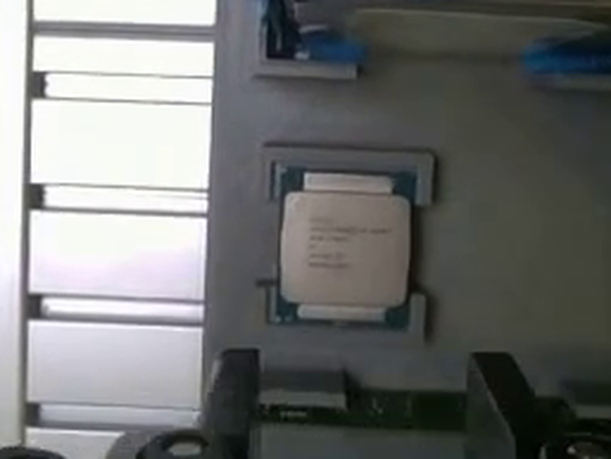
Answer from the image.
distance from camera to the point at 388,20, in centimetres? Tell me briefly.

The point at 388,20 sits 23 cm from the camera.

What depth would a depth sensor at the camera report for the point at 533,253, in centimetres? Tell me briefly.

From the lens, the point at 533,253 is about 32 cm away.

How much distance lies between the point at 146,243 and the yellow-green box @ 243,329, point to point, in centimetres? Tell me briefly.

I'd need a view that shows the yellow-green box, and this one doesn't.

